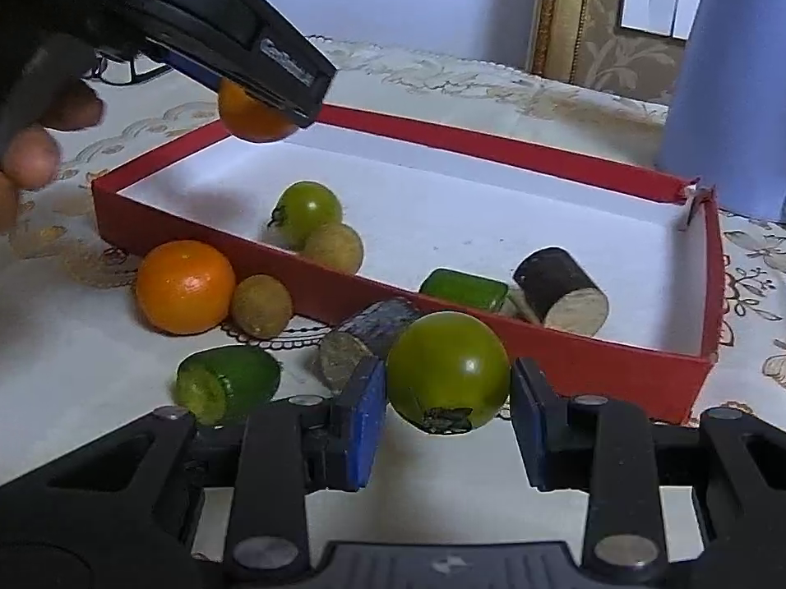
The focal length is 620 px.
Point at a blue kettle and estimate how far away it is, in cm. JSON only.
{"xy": [762, 112], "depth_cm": 39.7}
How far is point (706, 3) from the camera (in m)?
0.425
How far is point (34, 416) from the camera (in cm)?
18.7
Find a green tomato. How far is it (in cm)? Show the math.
Pixel: (446, 368)
Edge pixels: (447, 311), (447, 433)
Size in pixels = 433 - 311 = 122 px
Physical size: about 2.9 cm
Depth = focal length * physical size / size in pixels = 620 * 2.9 / 122 = 14.7 cm
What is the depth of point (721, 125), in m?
0.420
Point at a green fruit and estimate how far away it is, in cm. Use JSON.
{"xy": [223, 383], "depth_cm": 19.2}
